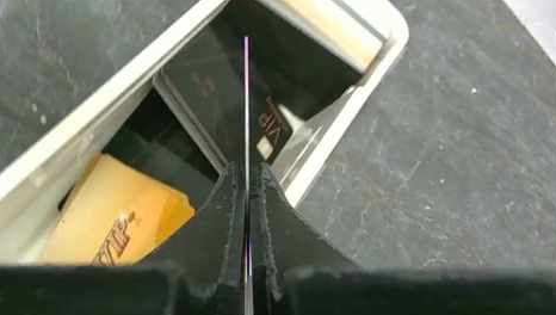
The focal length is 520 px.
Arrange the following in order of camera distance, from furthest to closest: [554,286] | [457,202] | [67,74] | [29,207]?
[457,202] → [67,74] → [29,207] → [554,286]

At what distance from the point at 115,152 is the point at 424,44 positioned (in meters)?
0.264

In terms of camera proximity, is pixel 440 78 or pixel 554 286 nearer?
pixel 554 286

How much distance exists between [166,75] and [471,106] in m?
0.267

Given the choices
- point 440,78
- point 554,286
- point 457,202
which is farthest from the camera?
point 440,78

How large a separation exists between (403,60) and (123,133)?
0.227m

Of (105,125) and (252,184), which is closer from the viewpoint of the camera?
(252,184)

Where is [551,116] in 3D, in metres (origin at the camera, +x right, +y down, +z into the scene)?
(0.242, -0.037, 0.465)

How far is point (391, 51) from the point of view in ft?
0.983

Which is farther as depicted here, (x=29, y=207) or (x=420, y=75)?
(x=420, y=75)

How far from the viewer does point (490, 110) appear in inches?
16.76

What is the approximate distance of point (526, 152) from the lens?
431 millimetres

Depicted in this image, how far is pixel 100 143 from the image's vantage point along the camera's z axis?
25.3 centimetres

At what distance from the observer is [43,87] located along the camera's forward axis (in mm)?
256

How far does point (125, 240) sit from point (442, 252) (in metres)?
0.214

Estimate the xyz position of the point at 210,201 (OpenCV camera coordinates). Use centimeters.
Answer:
(-1.5, 0.9, 11.3)

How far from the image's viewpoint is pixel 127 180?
9.67 inches

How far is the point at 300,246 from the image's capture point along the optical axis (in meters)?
0.089

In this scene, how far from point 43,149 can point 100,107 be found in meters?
0.030

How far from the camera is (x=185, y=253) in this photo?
85 mm

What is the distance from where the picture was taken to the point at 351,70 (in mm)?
289

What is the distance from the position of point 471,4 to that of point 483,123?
11.9 cm

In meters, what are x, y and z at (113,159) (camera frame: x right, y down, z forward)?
(-0.079, 0.001, 0.245)
